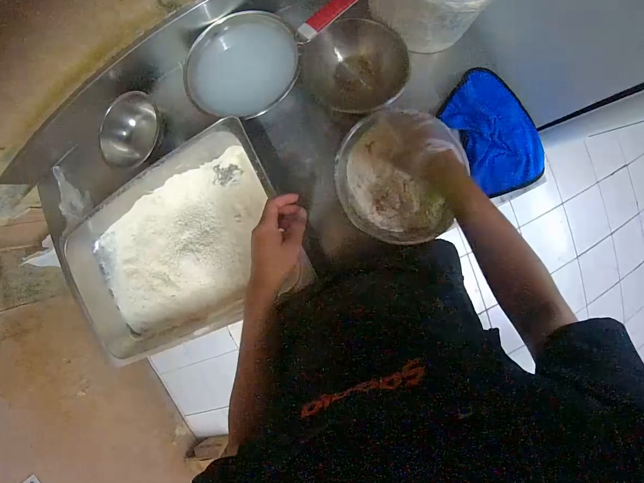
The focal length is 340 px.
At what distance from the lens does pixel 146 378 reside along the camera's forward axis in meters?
1.51

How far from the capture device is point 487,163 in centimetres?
58.4

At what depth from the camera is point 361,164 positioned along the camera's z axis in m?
0.57

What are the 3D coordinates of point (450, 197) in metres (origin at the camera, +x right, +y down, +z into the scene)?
(0.177, -0.060, 0.435)

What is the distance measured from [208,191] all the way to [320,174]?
0.764 ft

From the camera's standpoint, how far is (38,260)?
3.228 ft

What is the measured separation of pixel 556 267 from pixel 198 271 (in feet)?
5.49

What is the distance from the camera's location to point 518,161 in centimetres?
57.9

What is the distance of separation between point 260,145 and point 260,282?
1.044ft

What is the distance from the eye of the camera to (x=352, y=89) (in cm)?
62.7

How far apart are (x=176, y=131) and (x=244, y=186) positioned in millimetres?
224

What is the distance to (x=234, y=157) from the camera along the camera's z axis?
0.65m

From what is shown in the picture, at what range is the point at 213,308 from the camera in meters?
0.67

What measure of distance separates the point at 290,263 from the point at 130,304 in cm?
50.7

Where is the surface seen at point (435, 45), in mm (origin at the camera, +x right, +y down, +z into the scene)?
(215, -368, 524)

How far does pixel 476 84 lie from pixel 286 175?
434mm

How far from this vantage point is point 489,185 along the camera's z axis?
58.9cm

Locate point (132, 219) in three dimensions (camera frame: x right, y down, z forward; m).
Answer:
(-0.431, -0.049, 0.675)
